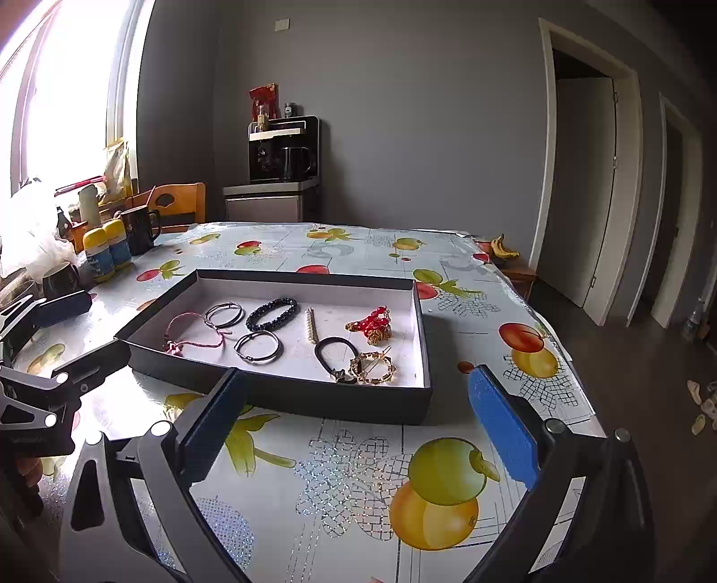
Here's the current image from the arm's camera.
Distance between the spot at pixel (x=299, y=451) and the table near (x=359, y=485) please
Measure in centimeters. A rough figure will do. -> That's roughly 5 cm.
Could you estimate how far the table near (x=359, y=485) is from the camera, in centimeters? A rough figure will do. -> 14 cm.
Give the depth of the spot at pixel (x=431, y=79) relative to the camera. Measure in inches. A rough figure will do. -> The camera is 42 in from the spot at pixel (x=431, y=79).
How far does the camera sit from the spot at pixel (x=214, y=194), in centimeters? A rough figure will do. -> Approximately 148 cm.
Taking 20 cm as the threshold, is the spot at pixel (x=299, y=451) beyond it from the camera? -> No.
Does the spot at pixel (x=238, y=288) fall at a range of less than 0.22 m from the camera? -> No.
